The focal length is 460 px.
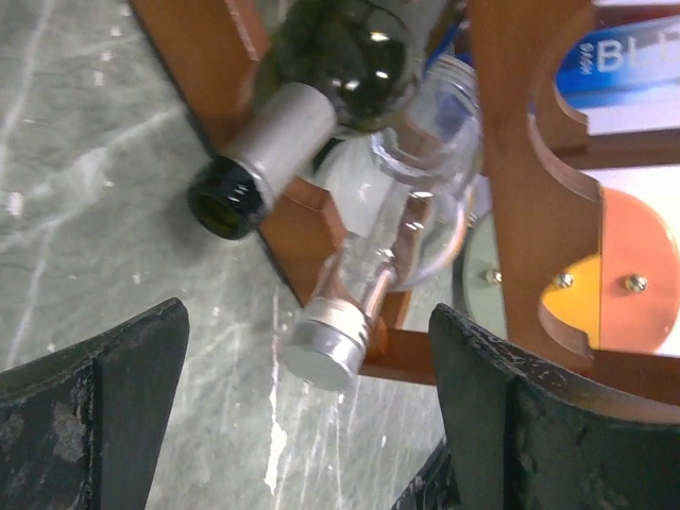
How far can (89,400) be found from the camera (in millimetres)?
88

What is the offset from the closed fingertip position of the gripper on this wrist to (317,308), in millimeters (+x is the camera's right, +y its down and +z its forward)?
(0, 6, 56)

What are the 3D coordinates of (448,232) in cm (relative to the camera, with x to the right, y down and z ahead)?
(6.2, -1.3, 26.4)

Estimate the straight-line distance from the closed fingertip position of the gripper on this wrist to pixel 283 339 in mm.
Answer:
115

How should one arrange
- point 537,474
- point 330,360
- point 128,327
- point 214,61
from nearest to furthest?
1. point 537,474
2. point 128,327
3. point 214,61
4. point 330,360

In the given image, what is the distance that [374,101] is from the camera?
0.21 meters

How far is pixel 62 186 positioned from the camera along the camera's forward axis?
0.466 feet

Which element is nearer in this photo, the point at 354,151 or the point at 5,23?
the point at 5,23

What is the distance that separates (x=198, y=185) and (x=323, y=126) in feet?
0.20

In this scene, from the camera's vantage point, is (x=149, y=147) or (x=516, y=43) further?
(x=149, y=147)

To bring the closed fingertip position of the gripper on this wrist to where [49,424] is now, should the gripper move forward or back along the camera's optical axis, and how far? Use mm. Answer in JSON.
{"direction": "back", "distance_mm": 74}

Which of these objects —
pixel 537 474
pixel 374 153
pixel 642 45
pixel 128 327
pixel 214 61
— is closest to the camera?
pixel 537 474

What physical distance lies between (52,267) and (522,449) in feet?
0.46

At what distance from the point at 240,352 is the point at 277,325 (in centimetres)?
3.4

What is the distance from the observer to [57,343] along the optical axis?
5.59 inches

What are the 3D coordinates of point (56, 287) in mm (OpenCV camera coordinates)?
(-90, 10, 141)

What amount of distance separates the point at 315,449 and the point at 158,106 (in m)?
0.23

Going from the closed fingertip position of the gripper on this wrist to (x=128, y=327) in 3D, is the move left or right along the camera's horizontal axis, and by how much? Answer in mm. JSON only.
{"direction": "left", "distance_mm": 44}

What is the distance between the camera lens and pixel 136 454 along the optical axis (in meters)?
0.11

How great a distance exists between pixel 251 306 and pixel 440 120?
0.16 meters

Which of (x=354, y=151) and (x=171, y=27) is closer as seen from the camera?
(x=171, y=27)

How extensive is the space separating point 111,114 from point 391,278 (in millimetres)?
150

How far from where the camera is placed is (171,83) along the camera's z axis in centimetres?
18.2

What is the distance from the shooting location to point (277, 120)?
17.8cm

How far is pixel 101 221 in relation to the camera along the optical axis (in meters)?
0.15

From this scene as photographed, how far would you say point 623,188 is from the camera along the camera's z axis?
54.1 cm

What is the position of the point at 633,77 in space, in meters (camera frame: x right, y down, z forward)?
(0.290, -0.176, 0.458)
